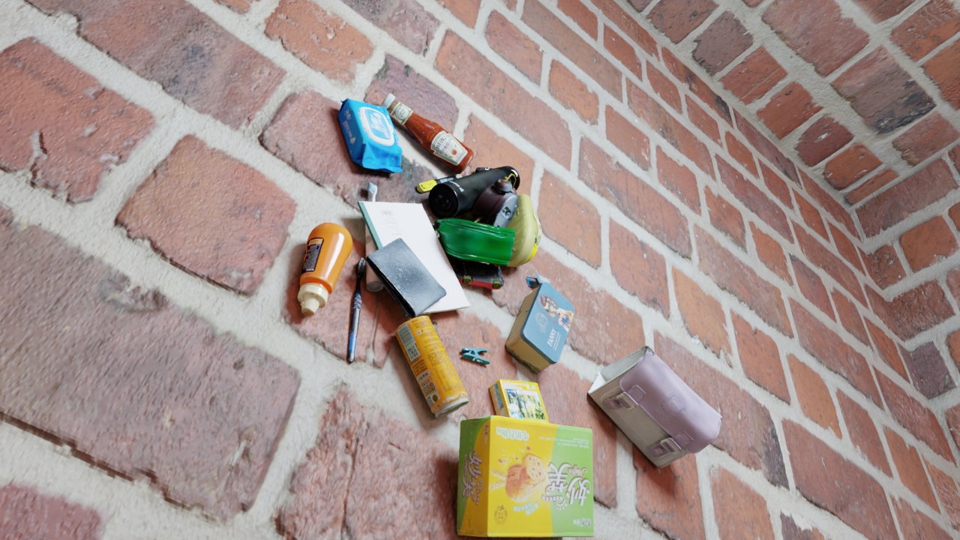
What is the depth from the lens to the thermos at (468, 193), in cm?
135.8
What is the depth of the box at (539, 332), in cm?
124.0
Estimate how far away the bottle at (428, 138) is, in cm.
135.7
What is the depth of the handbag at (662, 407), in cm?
125.2
